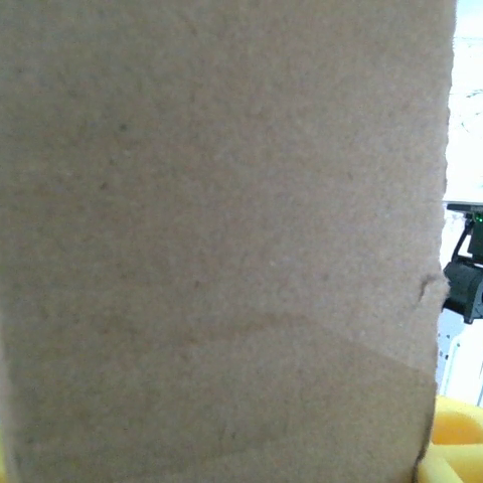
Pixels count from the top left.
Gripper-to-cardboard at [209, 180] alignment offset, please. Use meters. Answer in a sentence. To point right at the cardboard at [209, 180], I need to shift 0.007 metres to the left and 0.057 metres up.
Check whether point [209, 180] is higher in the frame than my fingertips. Yes.
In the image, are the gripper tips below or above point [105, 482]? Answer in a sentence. In the image, the gripper tips are above point [105, 482].
